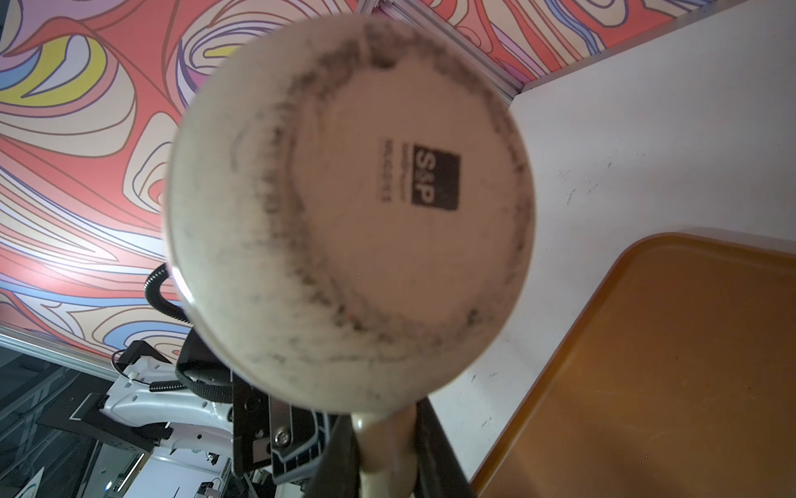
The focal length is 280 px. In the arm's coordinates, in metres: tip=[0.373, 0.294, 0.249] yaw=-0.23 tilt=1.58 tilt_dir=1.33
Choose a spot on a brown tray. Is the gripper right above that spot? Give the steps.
Brown tray: at (659, 405)
Where the gripper would land: below the picture
Offset right in the picture ~ 0.027 m
Offset up in the picture ~ 0.071 m
Picture right, in the arm's axes = (cos(yaw), sin(yaw)) = (cos(-0.23), sin(-0.23)) = (0.974, -0.228)
Picture up, in the arm's axes = (-sin(yaw), cos(yaw)) = (0.228, 0.974)
Move = offset right * picture right + offset up * picture up = 0.027 * (0.974, -0.228) + 0.071 * (0.228, 0.974) = (0.042, 0.063) m
Goal = tip + move = (0.373, 0.294) + (0.042, 0.063) = (0.415, 0.357) m
Length of the move = sqrt(0.042**2 + 0.063**2) = 0.076 m
Lined up (within 0.02 m)? 0.076 >= 0.02, so no
